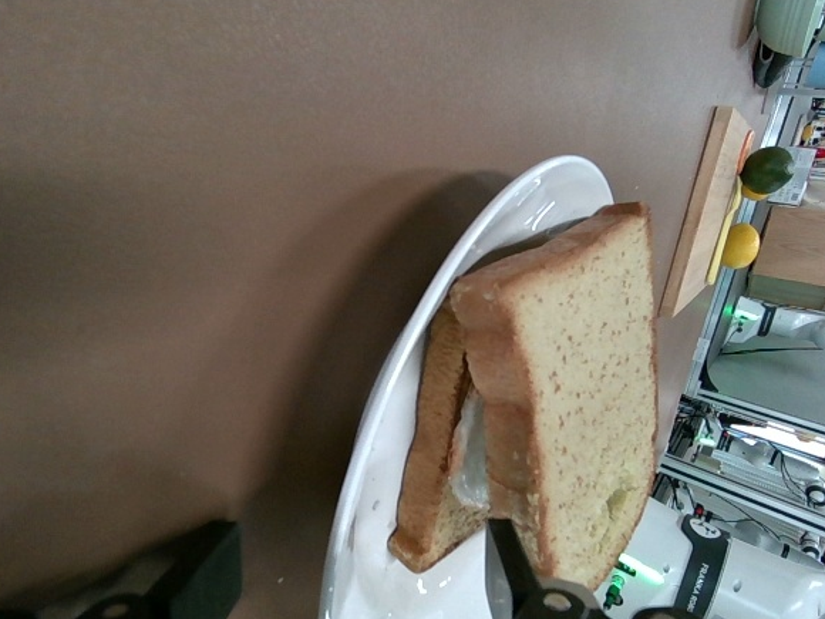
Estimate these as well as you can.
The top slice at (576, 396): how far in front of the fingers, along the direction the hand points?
1.0 in
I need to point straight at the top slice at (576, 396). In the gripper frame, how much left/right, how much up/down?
right 2.8 in; up 1.5 in
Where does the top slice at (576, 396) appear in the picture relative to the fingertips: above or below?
above
